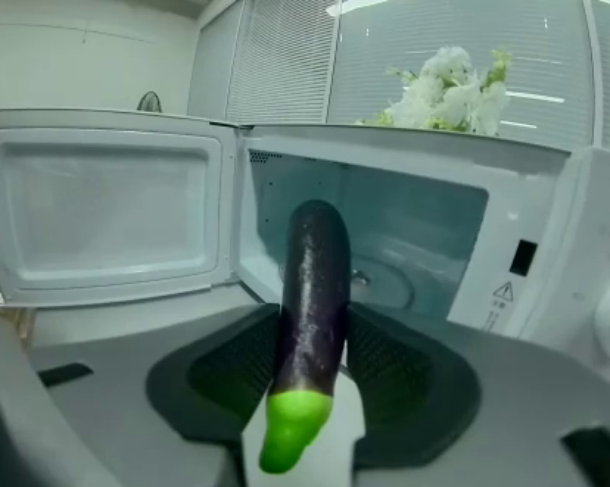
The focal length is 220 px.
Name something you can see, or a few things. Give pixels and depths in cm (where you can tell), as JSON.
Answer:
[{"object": "glass turntable", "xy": [408, 290]}, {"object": "purple eggplant", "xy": [316, 281], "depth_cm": 11.2}]

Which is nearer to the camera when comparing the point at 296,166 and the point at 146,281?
the point at 146,281

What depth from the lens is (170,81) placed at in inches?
75.61

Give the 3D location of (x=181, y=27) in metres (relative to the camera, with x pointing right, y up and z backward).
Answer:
(-1.540, 2.490, -1.682)

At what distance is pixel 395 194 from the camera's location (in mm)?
425

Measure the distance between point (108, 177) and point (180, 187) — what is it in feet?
0.296

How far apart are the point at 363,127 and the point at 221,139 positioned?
0.621ft

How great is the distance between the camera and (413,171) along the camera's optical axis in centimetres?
14.2

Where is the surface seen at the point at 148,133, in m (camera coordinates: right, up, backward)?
(-0.183, 0.119, -0.205)

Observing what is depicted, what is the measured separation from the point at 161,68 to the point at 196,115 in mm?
817

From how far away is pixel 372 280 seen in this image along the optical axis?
1.128ft

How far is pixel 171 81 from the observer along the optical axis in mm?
1933

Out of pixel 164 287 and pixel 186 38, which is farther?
pixel 186 38

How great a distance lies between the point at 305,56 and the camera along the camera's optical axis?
0.939m

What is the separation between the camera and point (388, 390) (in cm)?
8.1

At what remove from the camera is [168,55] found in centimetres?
176.8

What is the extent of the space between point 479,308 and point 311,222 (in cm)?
12.9

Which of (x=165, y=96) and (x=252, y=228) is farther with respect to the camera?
(x=165, y=96)
